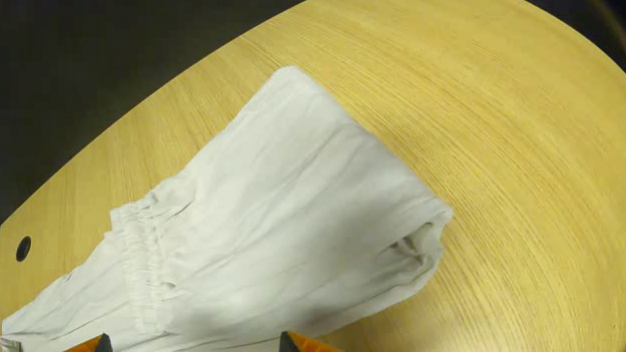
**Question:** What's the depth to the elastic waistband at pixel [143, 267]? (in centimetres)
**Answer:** 24.2 centimetres

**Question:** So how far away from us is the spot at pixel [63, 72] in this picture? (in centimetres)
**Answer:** 35.4 centimetres

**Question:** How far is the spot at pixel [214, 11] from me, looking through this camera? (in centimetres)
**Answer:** 43.5 centimetres

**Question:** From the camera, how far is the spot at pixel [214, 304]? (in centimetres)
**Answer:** 20.3 centimetres

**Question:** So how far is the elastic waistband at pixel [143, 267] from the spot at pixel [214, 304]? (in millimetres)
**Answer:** 91 millimetres

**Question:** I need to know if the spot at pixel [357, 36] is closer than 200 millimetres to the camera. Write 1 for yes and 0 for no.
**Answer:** 0

